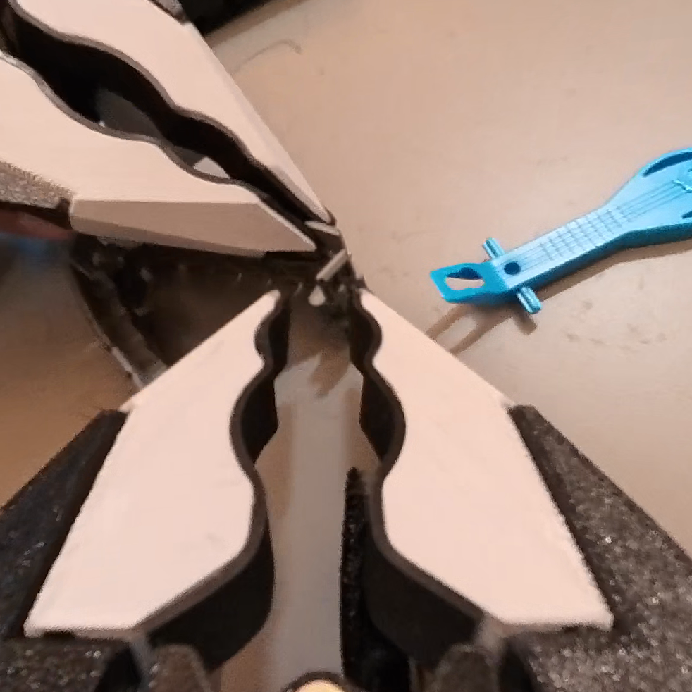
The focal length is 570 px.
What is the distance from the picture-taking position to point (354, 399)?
17.5 cm

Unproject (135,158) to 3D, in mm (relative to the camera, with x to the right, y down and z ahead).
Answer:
(-52, -46, 137)

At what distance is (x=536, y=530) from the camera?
0.244ft

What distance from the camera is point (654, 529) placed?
0.07 meters

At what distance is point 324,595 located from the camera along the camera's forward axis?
155 mm

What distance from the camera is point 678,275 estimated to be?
167 mm

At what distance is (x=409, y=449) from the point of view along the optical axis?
8.7 centimetres

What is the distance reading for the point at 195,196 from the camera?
141 mm

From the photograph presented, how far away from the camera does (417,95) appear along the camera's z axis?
8.53 inches

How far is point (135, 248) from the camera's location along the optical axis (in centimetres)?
18.2

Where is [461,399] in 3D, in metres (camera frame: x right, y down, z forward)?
(0.019, 0.009, 0.097)

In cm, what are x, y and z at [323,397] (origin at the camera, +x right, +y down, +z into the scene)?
(-0.8, 1.6, 17.8)
